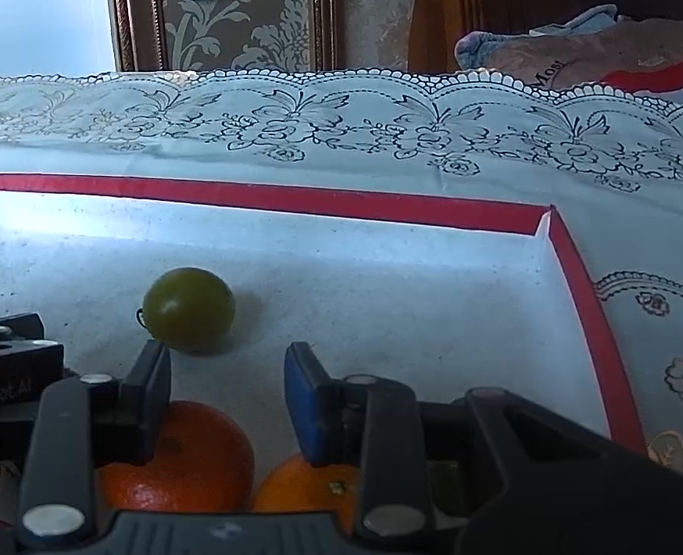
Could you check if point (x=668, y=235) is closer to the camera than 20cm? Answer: No.
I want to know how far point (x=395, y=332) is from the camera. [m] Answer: 0.236m.
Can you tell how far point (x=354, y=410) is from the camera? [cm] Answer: 9.9cm.
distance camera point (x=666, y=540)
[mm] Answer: 55mm.
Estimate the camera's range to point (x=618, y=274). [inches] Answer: 10.9in.
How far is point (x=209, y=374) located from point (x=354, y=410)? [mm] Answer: 127mm.
